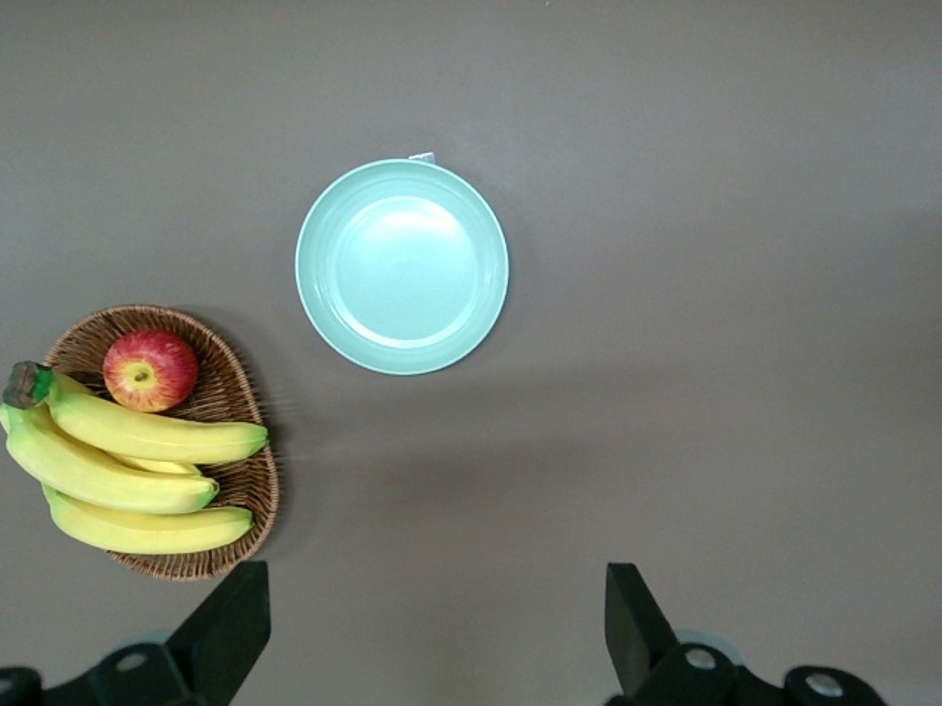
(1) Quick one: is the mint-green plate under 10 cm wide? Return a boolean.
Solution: false
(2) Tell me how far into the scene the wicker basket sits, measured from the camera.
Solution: The wicker basket sits about 54.2 cm away.
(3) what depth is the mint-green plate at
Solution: Estimated at 54.5 cm.
